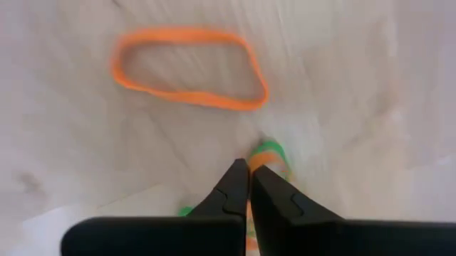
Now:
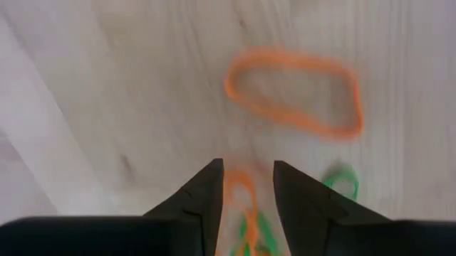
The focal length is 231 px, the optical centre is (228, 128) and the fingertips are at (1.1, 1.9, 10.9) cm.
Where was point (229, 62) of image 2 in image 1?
[109, 46]
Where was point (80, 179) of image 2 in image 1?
out of view
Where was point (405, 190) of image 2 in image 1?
[328, 150]
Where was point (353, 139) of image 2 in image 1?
[266, 110]
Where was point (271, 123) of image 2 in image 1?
[177, 106]
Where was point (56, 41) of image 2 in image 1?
out of view
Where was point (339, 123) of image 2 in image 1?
[248, 95]
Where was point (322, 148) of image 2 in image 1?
[239, 124]
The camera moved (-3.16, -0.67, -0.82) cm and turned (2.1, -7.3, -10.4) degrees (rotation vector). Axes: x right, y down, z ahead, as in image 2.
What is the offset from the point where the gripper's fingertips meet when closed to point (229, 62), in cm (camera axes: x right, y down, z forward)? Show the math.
Match in image 1: (109, 46)
Lens distortion: small
Without the rotation = (109, 46) rotated by (-2.1, 7.3, 10.4) degrees = (160, 43)
Disparity in x = 160 - 229 = -69 px
Pixels from centre = 160 - 228 = -68 px
Depth = (focal length × move right - pixels from centre × move ahead) / disparity = (231 × (-3.16) - (-68) × (-0.82)) / (-69) = (-729.96 - 55.76) / (-69) = -785.72 / (-69) = 11.4 cm
Right of the camera = (x - centre x) × depth / focal length = (229 - 228) × 11.4 / 231 = 0.0 cm
Down from the camera = (y - centre y) × depth / focal length = (62 - 128) × 11.4 / 231 = -3.3 cm
From the fingertips = (right, down, depth) - fingertips = (0.0, -3.3, 11.4) - (1.1, 1.9, 10.9) = (-1.1, -5.2, 0.5) cm
Between the fingers? no
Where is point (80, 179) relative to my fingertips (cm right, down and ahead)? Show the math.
Match in image 1: out of view, so can't triangulate
Estimated depth ≈ 15.5 cm
Right of the camera = (x - centre x) × depth / focal length = (80 - 228) × 15.5 / 231 = -9.9 cm
Down from the camera = (y - centre y) × depth / focal length = (179 - 128) × 15.5 / 231 = 3.4 cm
From the fingertips = (right, down, depth) - fingertips = (-9.9, 3.4, 15.5) - (1.1, 1.9, 10.9) = (-11.0, 1.5, 4.6) cm
Between the fingers? no
